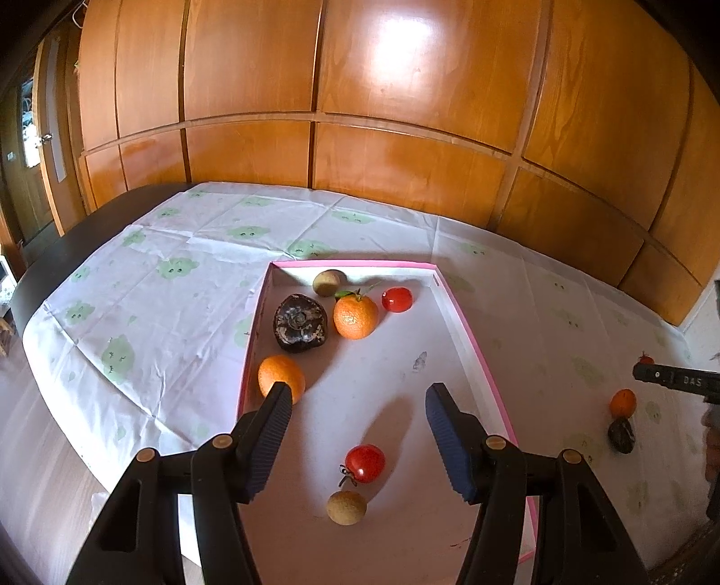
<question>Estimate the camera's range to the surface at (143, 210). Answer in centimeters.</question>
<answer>Approximately 45.4 cm.</answer>
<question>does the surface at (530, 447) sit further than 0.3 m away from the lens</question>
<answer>No.</answer>
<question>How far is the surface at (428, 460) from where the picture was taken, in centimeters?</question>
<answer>Approximately 18.0 cm.</answer>
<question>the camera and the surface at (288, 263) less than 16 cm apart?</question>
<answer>No.</answer>
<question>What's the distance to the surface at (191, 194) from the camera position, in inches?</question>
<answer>Approximately 19.9 in.</answer>
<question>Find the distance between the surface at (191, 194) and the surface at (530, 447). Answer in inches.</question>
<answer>Approximately 28.9 in.</answer>
